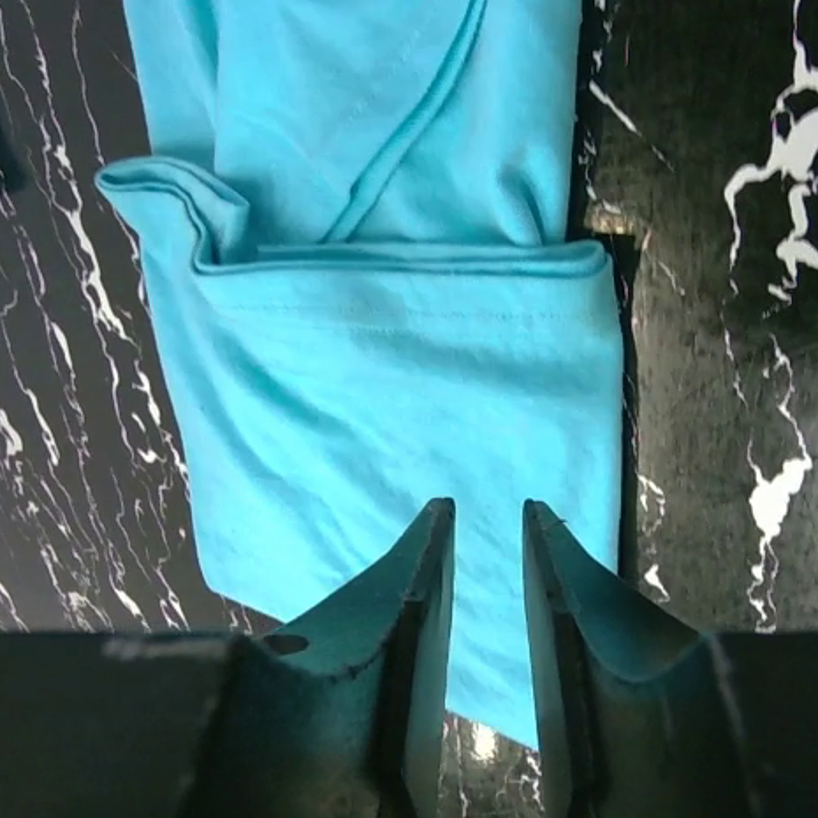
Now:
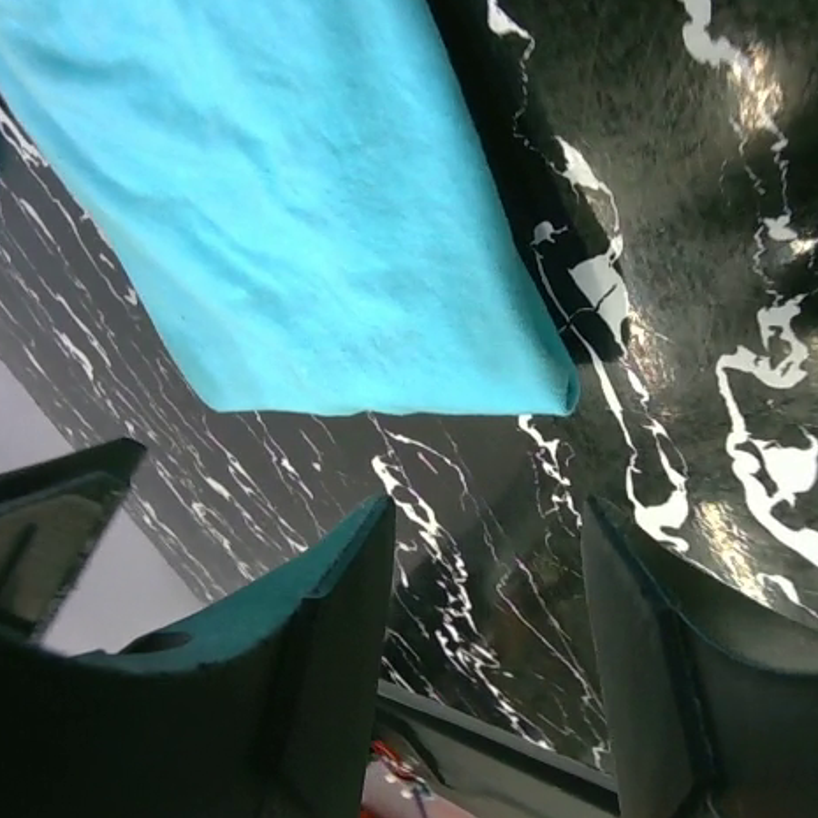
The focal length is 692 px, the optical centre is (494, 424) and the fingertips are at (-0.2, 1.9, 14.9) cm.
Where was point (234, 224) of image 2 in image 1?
[363, 541]
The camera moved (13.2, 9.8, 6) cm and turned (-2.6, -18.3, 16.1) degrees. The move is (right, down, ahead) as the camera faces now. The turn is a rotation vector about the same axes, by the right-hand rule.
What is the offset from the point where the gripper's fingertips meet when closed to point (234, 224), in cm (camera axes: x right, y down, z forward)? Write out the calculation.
Match in image 1: (363, 541)
Lens distortion: small
Corrected for the turn = (363, 541) rotated by (2.6, 18.3, -16.1) degrees = (616, 509)
Shift in x = 616 − 234 = 382 px
Pixels from centre = 616 − 494 = 122 px
Depth = (focal length × move right − pixels from centre × move ahead) ÷ shift = (692 × 13.2 − 122 × 6) ÷ 382 = (9134.4 − 732) ÷ 382 = 8402.4 ÷ 382 = 22.0 cm
Right of the camera = (x − centre x) × depth ÷ focal length = (234 − 494) × 22.0 ÷ 692 = -8.3 cm
Down from the camera = (y − centre y) × depth ÷ focal length = (224 − 424) × 22.0 ÷ 692 = -6.4 cm
From the fingertips = (right, down, depth) − fingertips = (-8.3, -6.4, 22.0) − (-0.2, 1.9, 14.9) = (-8.1, -8.3, 7.1) cm
If I closed now, would that point be between the fingertips? no
